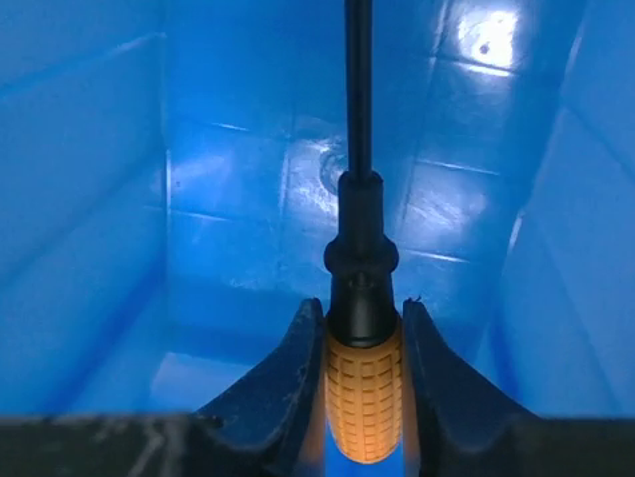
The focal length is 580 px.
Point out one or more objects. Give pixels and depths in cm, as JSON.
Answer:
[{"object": "bin", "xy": [35, 187], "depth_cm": 13.3}, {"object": "screwdriver", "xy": [359, 254], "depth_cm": 12.7}]

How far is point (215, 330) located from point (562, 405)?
0.456 feet

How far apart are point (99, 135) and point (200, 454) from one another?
0.131m

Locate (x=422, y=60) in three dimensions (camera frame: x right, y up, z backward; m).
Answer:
(0.033, 0.055, -0.178)

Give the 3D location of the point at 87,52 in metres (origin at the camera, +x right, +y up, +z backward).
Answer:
(-0.055, 0.045, -0.145)

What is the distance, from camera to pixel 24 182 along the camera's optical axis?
12.9cm

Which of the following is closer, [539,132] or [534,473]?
[534,473]

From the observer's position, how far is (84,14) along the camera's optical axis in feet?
0.461

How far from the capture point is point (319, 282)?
22.0 centimetres

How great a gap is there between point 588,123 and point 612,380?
7.3 centimetres

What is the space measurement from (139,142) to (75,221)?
40 millimetres

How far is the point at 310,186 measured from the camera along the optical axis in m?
0.203

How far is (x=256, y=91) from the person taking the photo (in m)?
0.190

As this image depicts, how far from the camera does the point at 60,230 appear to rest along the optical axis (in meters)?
0.147

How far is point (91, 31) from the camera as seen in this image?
145mm

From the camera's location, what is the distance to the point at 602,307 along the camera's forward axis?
13.2cm

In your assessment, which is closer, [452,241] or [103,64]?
[103,64]

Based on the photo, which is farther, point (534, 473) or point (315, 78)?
point (315, 78)
